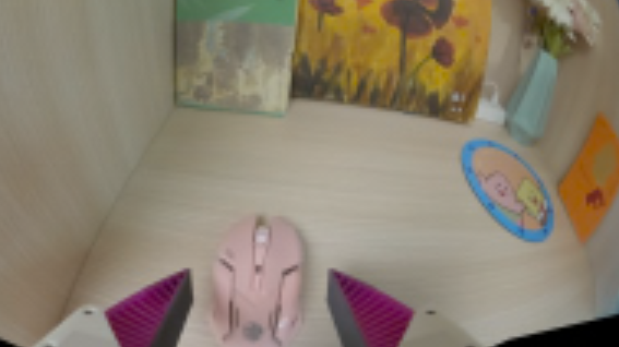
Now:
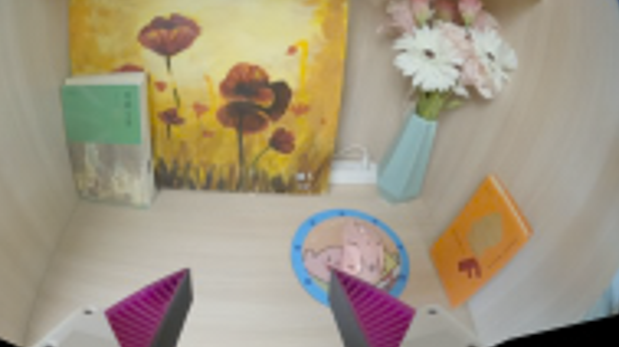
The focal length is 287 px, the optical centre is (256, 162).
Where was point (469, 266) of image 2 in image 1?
[595, 197]
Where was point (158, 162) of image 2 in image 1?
[300, 59]
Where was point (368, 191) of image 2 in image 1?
[499, 130]
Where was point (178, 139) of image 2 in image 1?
[331, 32]
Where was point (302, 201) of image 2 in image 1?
[453, 127]
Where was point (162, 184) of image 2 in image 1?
[298, 92]
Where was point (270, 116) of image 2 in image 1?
[434, 21]
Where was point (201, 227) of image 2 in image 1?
[361, 140]
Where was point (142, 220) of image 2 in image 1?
[279, 129]
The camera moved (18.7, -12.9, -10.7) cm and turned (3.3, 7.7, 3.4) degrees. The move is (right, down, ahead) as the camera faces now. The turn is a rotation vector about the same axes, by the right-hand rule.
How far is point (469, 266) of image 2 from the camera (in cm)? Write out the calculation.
Same point in image 1: (595, 197)
Lens distortion: too large to triangulate
Estimated depth ≈ 33.8 cm
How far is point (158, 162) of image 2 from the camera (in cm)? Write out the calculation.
Same point in image 1: (300, 59)
Lens distortion: too large to triangulate
Estimated depth ≈ 52.4 cm
